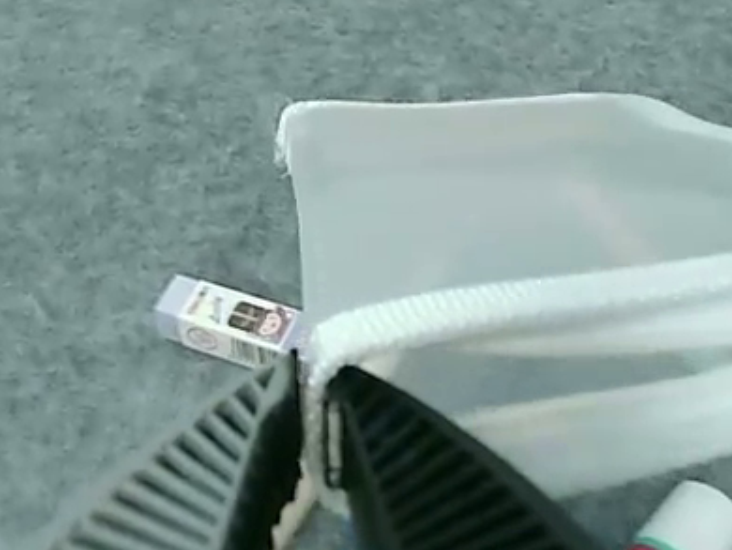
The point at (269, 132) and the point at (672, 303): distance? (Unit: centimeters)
They're about 18.1 centimeters apart.
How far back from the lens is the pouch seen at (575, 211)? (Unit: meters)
Roughly 0.256 meters.
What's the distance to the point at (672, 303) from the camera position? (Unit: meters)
The point at (672, 303) sits about 0.152 meters away.
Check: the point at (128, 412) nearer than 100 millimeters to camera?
no
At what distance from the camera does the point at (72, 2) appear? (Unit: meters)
Roughly 0.349 meters.
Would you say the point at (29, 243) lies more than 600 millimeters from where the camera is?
no
